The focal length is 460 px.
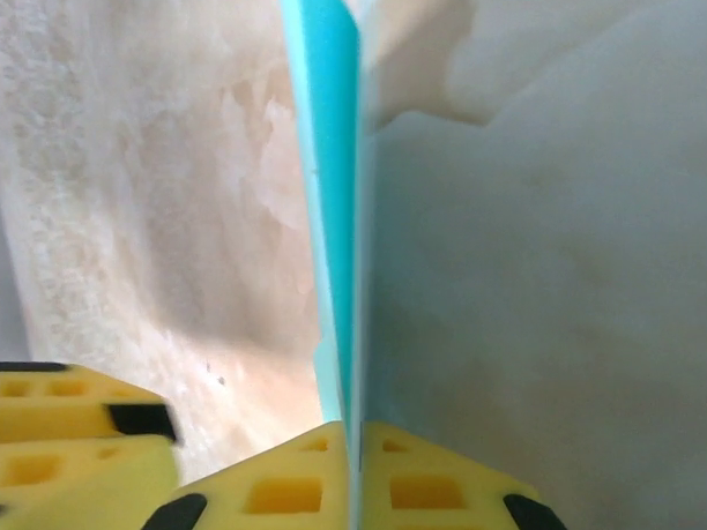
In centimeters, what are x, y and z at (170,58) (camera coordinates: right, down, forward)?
(-6.1, -6.9, 15.1)

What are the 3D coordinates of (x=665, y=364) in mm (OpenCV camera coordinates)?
(45, 14, 65)

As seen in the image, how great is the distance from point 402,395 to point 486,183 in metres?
0.052

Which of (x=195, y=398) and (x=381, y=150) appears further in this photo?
(x=195, y=398)

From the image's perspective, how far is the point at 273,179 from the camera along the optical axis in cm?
12.4

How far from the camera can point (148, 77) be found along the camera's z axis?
166 mm

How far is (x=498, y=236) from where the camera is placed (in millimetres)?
80

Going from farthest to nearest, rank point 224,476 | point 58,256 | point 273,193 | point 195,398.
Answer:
point 58,256, point 195,398, point 273,193, point 224,476

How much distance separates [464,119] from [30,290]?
1.575ft

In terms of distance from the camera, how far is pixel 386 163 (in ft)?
0.310

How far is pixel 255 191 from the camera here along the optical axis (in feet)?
0.428

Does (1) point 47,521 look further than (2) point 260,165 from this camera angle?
No

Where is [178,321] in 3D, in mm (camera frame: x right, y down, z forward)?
(-73, 24, 188)

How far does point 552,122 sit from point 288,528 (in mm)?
69

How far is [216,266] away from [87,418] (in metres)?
0.060

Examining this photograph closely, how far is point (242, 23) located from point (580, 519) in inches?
5.33

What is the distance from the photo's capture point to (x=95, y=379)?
0.130 meters

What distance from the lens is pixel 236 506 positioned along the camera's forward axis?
6.1cm

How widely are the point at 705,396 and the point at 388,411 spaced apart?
6.3 cm

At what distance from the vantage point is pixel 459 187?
0.083 m

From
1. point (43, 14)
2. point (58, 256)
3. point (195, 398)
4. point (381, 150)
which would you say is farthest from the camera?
point (58, 256)

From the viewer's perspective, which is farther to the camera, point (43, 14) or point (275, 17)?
point (43, 14)

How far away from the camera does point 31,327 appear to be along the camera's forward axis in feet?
1.525
